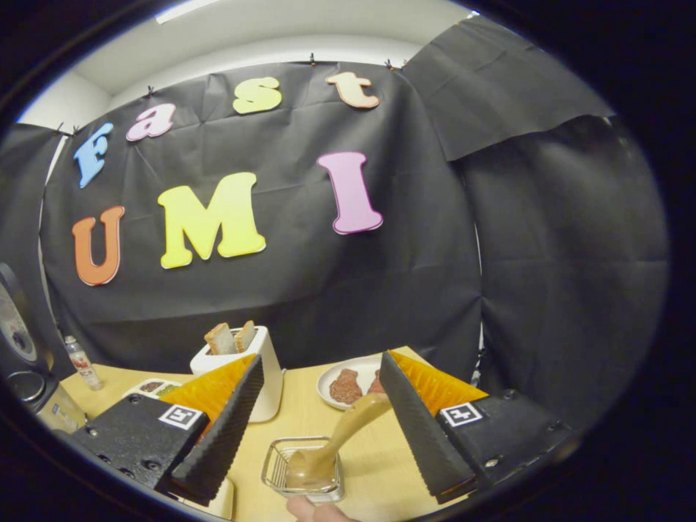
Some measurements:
Q: Where along the depth axis is the point at (366,273), counting from the camera? Reply in plain English.
A: Estimated at 761 mm.
Q: Where along the depth axis is the point at (466,125), counting from the camera? Reply in plain English.
A: Somewhere near 635 mm.
Q: the point at (365,243) further than 2000 mm from cam
(yes/no)
A: no
Q: Which is the far one, the point at (348,390) or the point at (410,346)? Reply in plain English.
A: Farther: the point at (410,346)
Q: Could you estimate how far the point at (123,270) is from the camera? Reply in plain English.
A: Maybe 508 mm.
Q: How far apart, point to point, are the point at (123,270) and the point at (365,243)? Reply in plain English.
A: The distance is about 845 mm.
